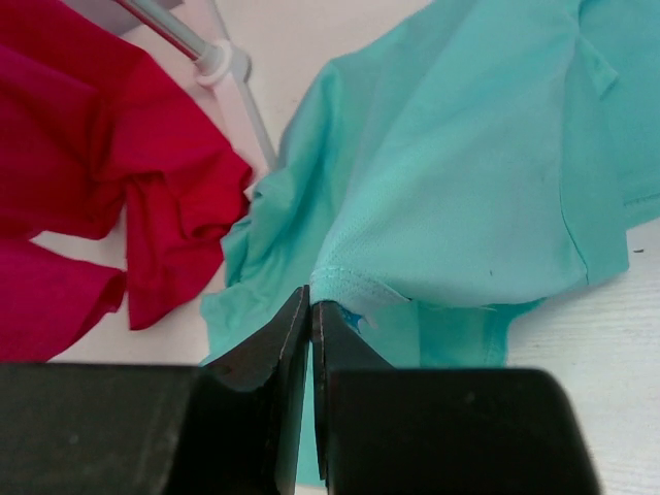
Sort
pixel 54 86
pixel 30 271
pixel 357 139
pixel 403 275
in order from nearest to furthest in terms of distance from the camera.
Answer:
pixel 403 275 → pixel 30 271 → pixel 357 139 → pixel 54 86

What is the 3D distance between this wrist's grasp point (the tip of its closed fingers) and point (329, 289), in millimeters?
14

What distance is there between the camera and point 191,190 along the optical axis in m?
0.396

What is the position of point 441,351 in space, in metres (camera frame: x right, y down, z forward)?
(0.073, 0.064, 0.263)

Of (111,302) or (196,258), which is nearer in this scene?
(111,302)

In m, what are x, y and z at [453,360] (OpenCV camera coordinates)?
(0.080, 0.069, 0.261)

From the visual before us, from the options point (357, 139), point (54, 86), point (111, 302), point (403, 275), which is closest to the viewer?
point (403, 275)

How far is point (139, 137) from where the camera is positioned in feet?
1.427

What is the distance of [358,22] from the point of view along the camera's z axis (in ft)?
1.286

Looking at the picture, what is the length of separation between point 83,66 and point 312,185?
0.996 feet

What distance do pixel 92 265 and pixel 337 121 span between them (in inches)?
8.84

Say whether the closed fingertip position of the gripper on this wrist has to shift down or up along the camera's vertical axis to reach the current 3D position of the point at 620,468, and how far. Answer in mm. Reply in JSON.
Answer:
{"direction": "down", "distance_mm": 102}

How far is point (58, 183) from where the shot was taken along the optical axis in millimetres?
395

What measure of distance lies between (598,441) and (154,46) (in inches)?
25.10

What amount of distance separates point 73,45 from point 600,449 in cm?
57.2

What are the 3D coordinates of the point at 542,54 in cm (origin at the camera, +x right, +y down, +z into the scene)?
(12.6, -11.8, 23.6)

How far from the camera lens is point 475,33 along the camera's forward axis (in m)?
0.232

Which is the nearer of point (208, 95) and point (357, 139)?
point (357, 139)

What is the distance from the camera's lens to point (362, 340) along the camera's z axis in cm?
9.4

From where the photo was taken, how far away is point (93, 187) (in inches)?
17.89

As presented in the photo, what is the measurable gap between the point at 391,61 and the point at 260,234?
17.6 cm

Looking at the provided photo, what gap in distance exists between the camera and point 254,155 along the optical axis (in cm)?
37.8

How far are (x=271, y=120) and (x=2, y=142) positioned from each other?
9.15 inches

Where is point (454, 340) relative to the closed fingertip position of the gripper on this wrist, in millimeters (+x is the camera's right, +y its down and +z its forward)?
(87, 41, 114)

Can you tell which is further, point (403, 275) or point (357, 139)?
point (357, 139)

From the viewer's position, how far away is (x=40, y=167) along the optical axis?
372 millimetres

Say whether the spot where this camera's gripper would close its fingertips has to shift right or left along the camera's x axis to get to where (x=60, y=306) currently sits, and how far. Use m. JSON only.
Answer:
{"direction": "left", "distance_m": 0.171}
